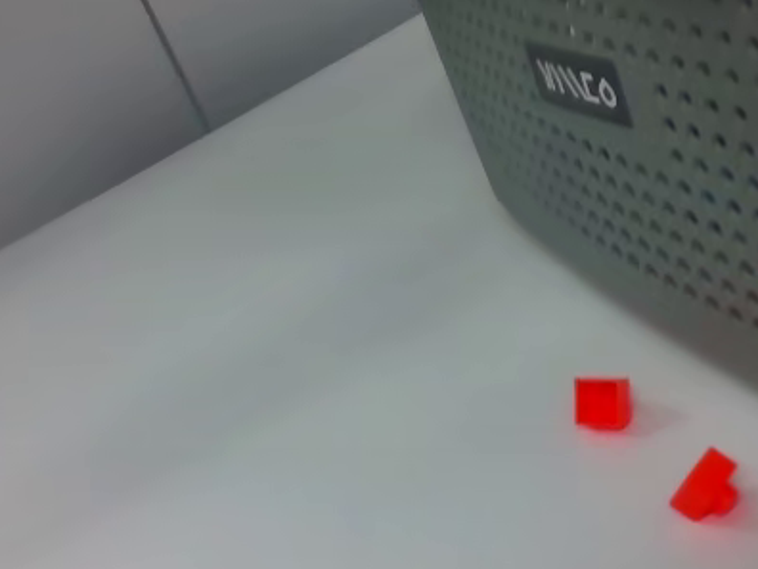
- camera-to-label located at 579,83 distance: 356 millimetres.
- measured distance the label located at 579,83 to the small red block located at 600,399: 104 millimetres.
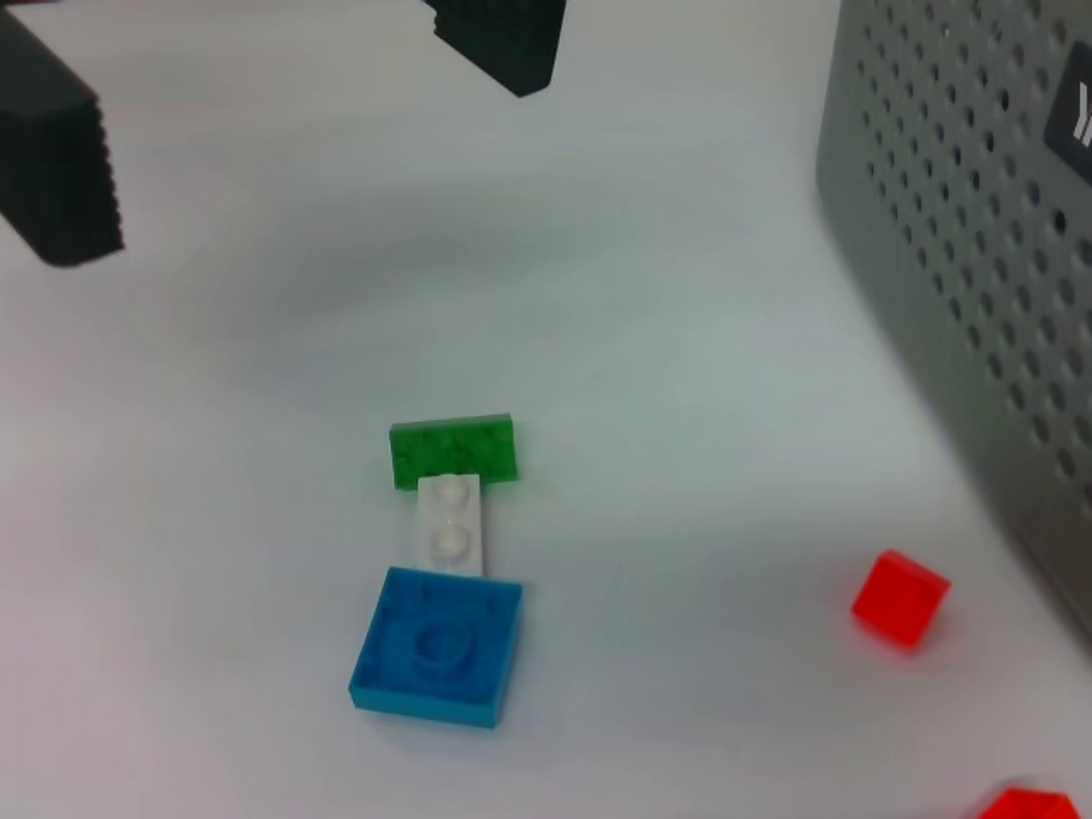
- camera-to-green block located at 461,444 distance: 264 millimetres.
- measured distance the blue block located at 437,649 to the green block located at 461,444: 59 millimetres.
